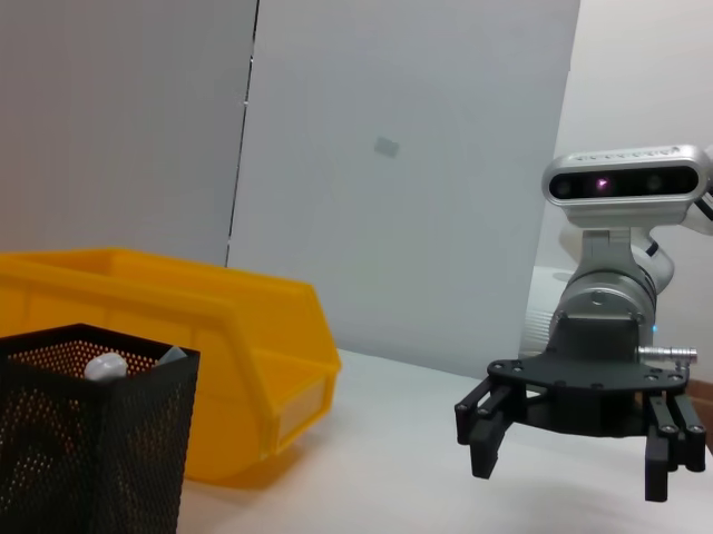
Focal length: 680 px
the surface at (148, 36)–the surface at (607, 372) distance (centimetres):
56
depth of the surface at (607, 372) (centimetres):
38
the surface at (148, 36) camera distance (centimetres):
70
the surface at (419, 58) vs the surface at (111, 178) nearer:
surface at (111, 178)
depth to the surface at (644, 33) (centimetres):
254
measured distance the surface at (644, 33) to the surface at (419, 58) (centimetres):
206
